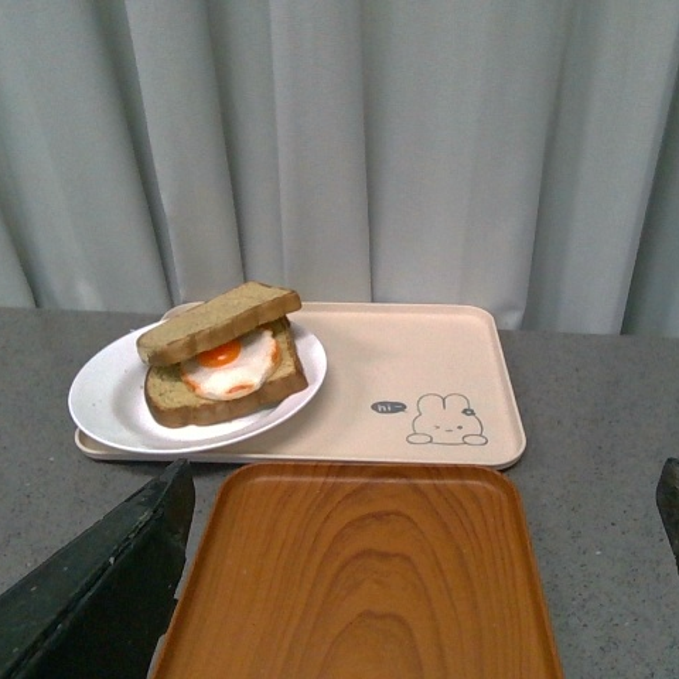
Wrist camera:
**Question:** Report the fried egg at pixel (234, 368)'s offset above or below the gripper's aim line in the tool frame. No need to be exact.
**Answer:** Go 196 mm down.

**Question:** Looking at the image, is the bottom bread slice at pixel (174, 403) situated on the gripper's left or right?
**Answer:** Left, as far as I can tell.

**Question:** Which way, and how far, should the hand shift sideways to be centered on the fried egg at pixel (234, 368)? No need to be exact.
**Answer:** 128 mm left.

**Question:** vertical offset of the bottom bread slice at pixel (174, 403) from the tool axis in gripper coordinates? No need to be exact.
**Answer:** It's 210 mm down in the gripper's frame.

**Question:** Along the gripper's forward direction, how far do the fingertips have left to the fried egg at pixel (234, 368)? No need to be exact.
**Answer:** That'd be 344 mm.

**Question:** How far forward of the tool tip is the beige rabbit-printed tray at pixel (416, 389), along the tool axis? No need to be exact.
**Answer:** 371 mm along the approach axis.

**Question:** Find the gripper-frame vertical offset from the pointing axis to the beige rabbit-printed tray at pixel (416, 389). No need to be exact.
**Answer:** You'd move 237 mm down.

